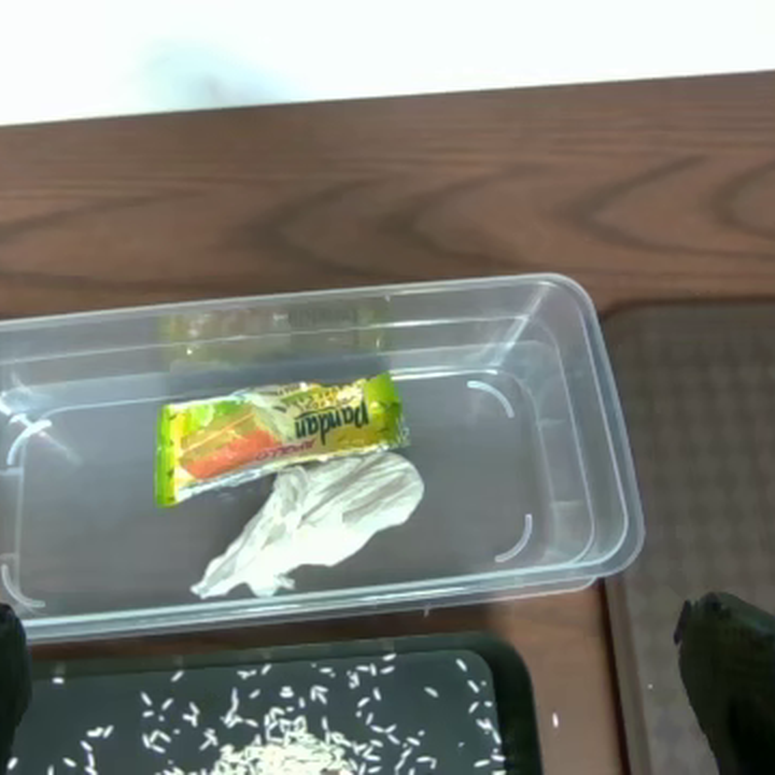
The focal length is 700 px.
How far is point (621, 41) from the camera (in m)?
0.447
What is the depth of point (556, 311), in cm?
32.1
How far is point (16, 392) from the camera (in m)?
0.372
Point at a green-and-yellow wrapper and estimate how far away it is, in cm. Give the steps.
Location: (252, 431)
Edge pixels: (158, 458), (397, 397)
Size in pixels = √((397 − 158)² + (458 − 397)²) = 247 px
Real size ≈ 13.2 cm
Depth = focal length × real size ÷ size in pixels = 700 × 13.2 ÷ 247 = 37.4 cm
